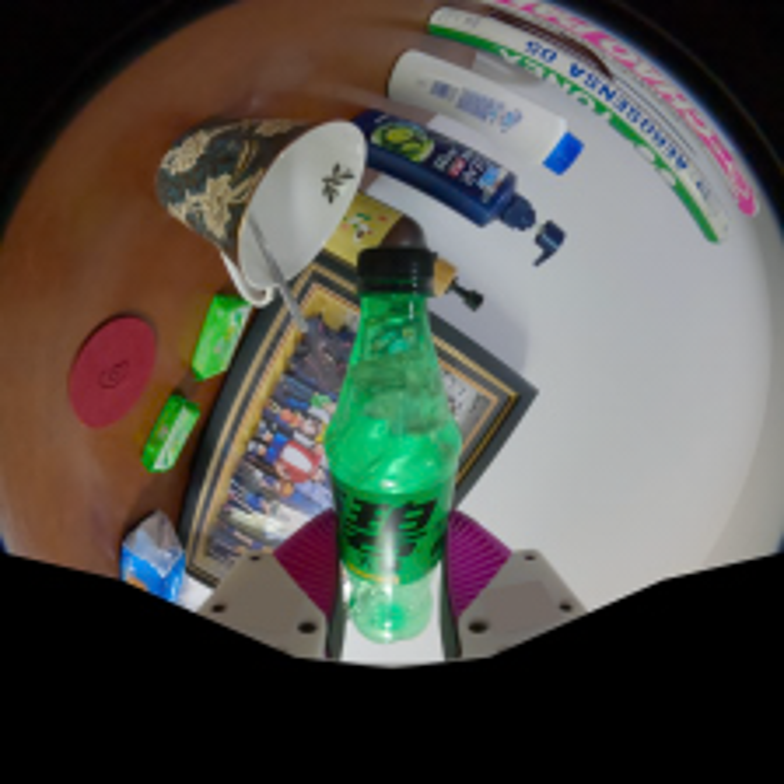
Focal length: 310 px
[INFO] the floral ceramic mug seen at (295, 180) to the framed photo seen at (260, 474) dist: 14.1 inches
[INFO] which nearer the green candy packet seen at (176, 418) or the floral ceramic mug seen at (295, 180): the floral ceramic mug
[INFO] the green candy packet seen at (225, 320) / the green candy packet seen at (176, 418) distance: 4.1 inches
